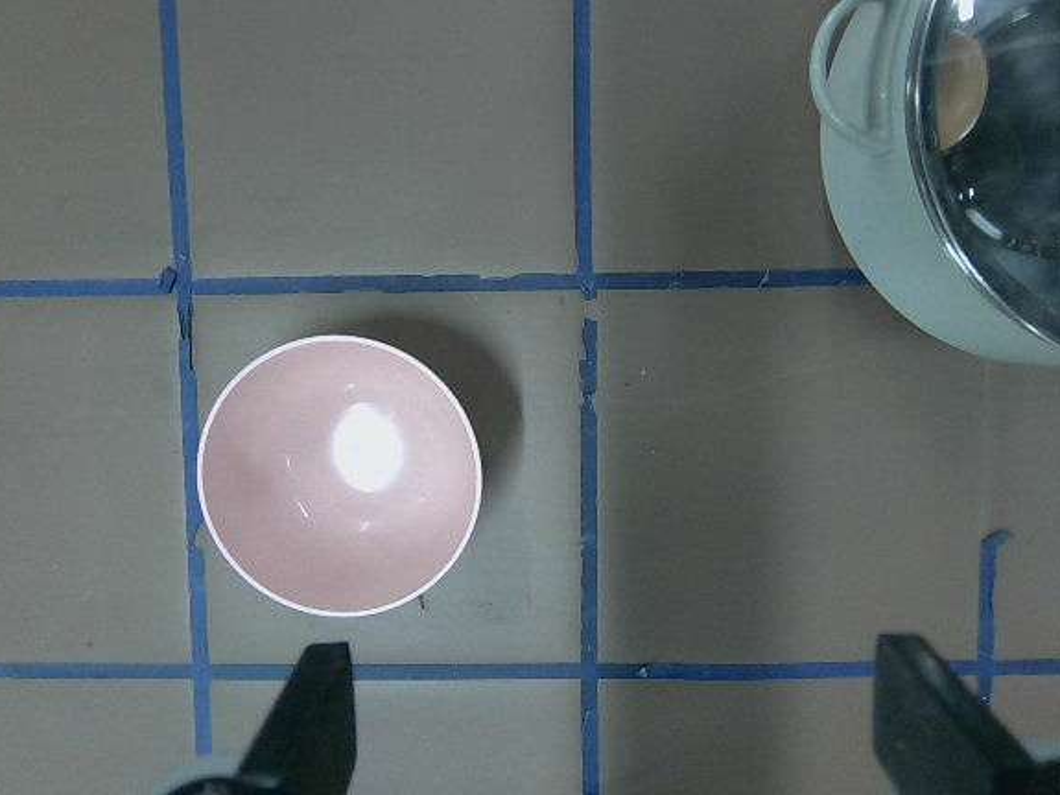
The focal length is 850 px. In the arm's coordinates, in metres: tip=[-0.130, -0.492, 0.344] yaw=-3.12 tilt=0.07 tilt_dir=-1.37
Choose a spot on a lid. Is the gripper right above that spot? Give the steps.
Lid: at (1018, 111)
Going straight down, the gripper lands at: (575, 429)
Error right in the picture: about 0.233 m
Error up in the picture: about 0.167 m
Picture right, in the arm's axes = (cos(yaw), sin(yaw)) = (cos(-3.12), sin(-3.12)) = (-1.000, -0.022)
Picture up, in the arm's axes = (-sin(yaw), cos(yaw)) = (0.022, -1.000)
Move = error right * picture right + error up * picture up = 0.233 * (-1.000, -0.022) + 0.167 * (0.022, -1.000) = (-0.229, -0.172) m
Goal = tip + move = (-0.130, -0.492) + (-0.229, -0.172) = (-0.359, -0.664) m
Length of the move = sqrt((-0.229)^2 + (-0.172)^2) = 0.286 m
Lined up (within 0.02 m)? 0.286 >= 0.02, so no
